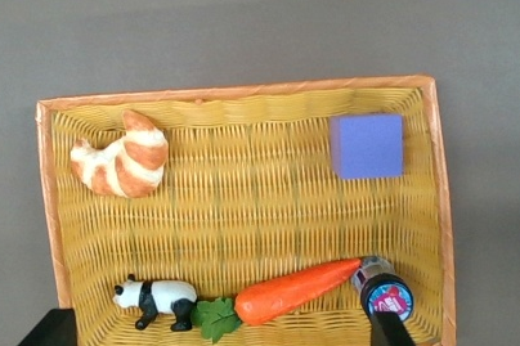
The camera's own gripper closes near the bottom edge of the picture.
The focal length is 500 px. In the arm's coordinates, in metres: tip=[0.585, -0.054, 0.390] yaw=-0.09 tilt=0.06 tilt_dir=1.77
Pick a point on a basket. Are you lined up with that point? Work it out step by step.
Basket: at (249, 207)
Spot straight below the gripper: (252, 197)
Offset right in the image ≈ -0.004 m
Offset up in the image ≈ -0.010 m
Image right, in the arm's axes = (cos(yaw), sin(yaw)) = (cos(-0.09), sin(-0.09)) = (0.996, -0.090)
Image up, in the arm's axes = (-sin(yaw), cos(yaw)) = (0.090, 0.996)
Move = offset right × image right + offset up × image up = -0.004 × (0.996, -0.090) + (-0.010) × (0.090, 0.996) = (-0.005, -0.010) m
Goal = tip + move = (0.585, -0.054) + (-0.005, -0.010) = (0.580, -0.064) m
Length of the move = √((-0.005)² + (-0.010)²) = 0.011 m
Lined up (within 0.02 m)? 0.011 < 0.02, so yes
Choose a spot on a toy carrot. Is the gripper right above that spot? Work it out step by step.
Toy carrot: at (274, 297)
Spot straight below the gripper: (252, 197)
Offset right in the image ≈ 0.022 m
Offset up in the image ≈ -0.103 m
Image right, in the arm's axes = (cos(yaw), sin(yaw)) = (cos(-0.09), sin(-0.09)) = (0.996, -0.090)
Image up, in the arm's axes = (-sin(yaw), cos(yaw)) = (0.090, 0.996)
Move = offset right × image right + offset up × image up = 0.022 × (0.996, -0.090) + (-0.103) × (0.090, 0.996) = (0.013, -0.105) m
Goal = tip + move = (0.585, -0.054) + (0.013, -0.105) = (0.598, -0.159) m
Length of the move = √(0.013² + (-0.105)²) = 0.106 m
Lined up (within 0.02 m)? 0.106 ≥ 0.02, so no
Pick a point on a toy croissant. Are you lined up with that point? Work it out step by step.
Toy croissant: at (126, 169)
Spot straight below the gripper: (252, 197)
Offset right in the image ≈ -0.126 m
Offset up in the image ≈ 0.038 m
Image right, in the arm's axes = (cos(yaw), sin(yaw)) = (cos(-0.09), sin(-0.09)) = (0.996, -0.090)
Image up, in the arm's axes = (-sin(yaw), cos(yaw)) = (0.090, 0.996)
Move = offset right × image right + offset up × image up = -0.126 × (0.996, -0.090) + 0.038 × (0.090, 0.996) = (-0.122, 0.049) m
Goal = tip + move = (0.585, -0.054) + (-0.122, 0.049) = (0.463, -0.005) m
Length of the move = √((-0.122)² + 0.049²) = 0.131 m
Lined up (within 0.02 m)? 0.131 ≥ 0.02, so no
